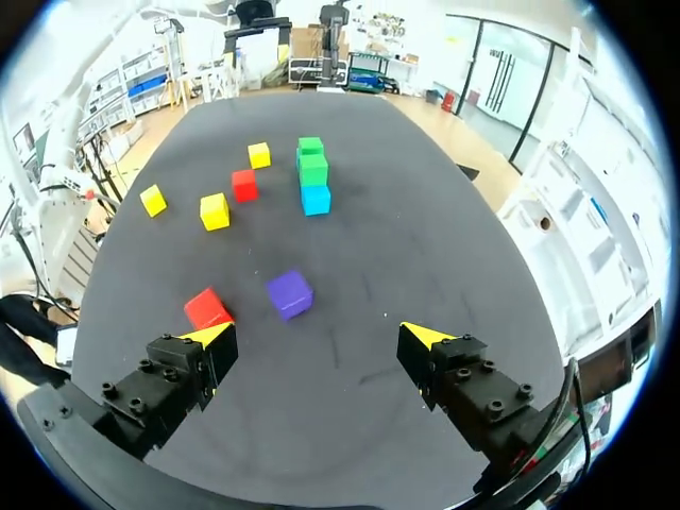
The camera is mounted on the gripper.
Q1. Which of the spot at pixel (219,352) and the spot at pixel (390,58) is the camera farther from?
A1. the spot at pixel (390,58)

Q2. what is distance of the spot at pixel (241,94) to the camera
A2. 293.0 cm

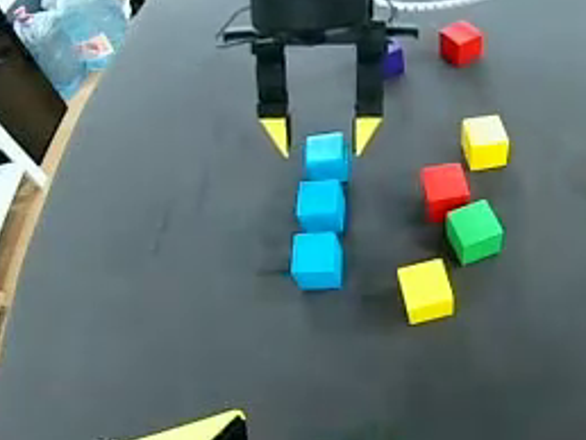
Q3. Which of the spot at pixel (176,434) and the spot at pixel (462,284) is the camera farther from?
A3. the spot at pixel (462,284)

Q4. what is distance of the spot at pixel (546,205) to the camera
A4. 33.1 cm

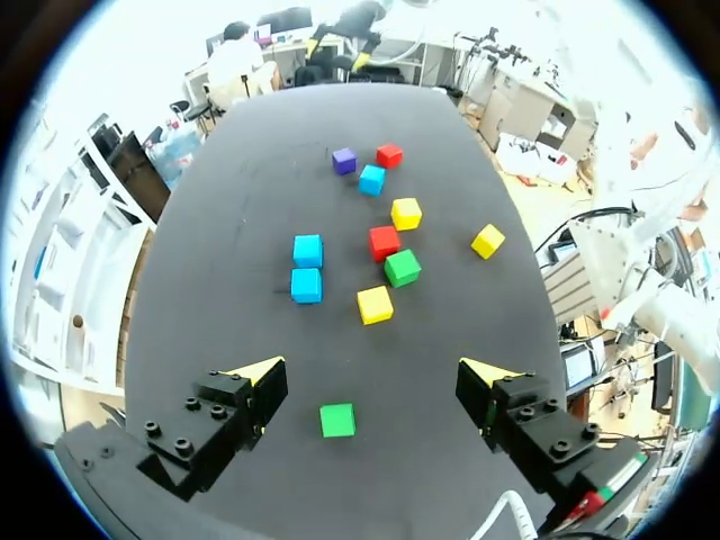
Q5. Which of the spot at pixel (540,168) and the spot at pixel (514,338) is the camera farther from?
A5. the spot at pixel (540,168)

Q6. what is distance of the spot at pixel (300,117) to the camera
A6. 45.8 cm

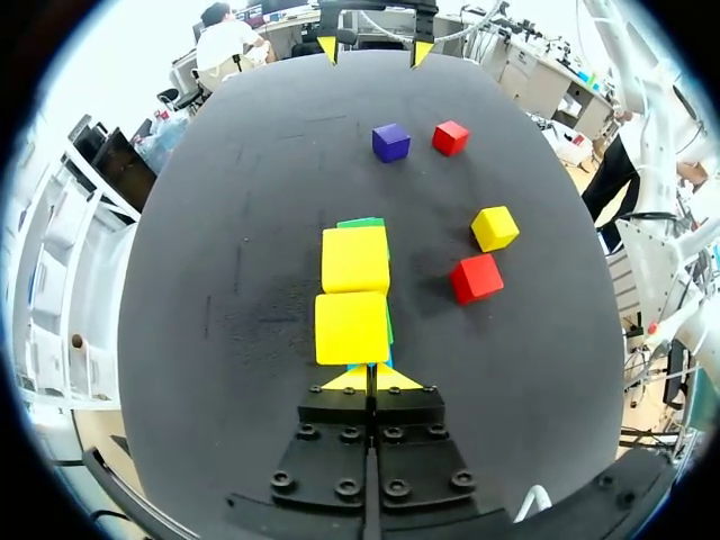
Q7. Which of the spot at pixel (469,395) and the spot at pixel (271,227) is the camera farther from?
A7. the spot at pixel (271,227)

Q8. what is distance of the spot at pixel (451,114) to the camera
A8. 29.0 cm

